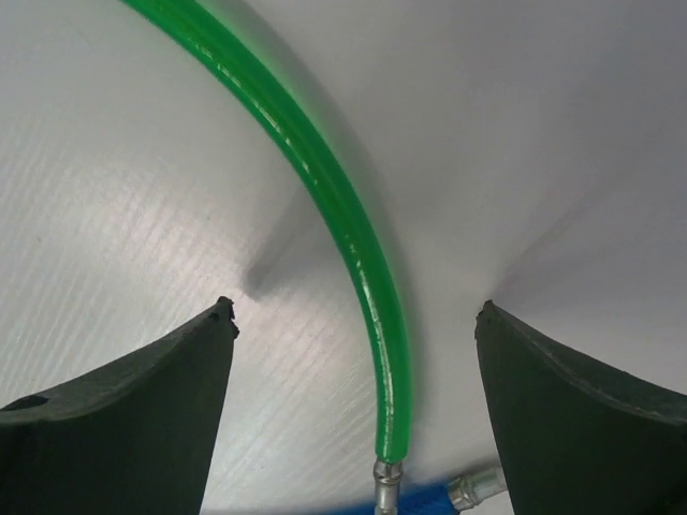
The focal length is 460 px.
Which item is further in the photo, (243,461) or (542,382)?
(243,461)

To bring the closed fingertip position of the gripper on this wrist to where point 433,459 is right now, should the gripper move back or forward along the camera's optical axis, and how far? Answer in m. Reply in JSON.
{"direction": "forward", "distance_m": 0.036}

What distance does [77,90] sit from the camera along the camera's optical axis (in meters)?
0.144

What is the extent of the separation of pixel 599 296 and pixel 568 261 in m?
0.017

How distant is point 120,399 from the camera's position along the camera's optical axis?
0.254 feet

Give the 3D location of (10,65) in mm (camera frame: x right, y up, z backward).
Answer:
(-101, 58, -144)

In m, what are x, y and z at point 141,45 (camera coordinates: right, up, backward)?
(-0.058, 0.061, -0.135)

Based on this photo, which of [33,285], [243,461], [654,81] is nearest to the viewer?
[654,81]

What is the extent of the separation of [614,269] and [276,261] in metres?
0.109

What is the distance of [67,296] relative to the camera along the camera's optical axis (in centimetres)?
17.8

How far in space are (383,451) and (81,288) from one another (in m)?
0.128

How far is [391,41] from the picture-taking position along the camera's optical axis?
124 millimetres

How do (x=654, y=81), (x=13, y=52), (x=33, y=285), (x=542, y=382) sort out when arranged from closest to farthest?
(x=542, y=382) → (x=654, y=81) → (x=13, y=52) → (x=33, y=285)

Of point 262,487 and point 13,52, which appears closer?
point 13,52

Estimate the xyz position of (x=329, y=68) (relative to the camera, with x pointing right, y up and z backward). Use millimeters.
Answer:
(-4, 53, -130)

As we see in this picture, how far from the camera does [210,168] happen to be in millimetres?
148

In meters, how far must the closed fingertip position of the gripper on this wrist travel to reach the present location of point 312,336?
0.027

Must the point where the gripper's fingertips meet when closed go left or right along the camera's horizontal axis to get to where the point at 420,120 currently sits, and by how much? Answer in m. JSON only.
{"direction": "right", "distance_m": 0.018}

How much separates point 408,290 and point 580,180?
62 mm

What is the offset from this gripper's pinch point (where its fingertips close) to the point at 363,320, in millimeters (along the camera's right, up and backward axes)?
(3, -5, -13)

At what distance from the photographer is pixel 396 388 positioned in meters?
0.159

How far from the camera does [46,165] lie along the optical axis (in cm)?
15.6

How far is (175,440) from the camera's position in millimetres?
100

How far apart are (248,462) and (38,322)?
103mm

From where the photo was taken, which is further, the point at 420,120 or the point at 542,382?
the point at 420,120

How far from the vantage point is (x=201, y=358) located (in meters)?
0.117

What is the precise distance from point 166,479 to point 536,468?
78 mm
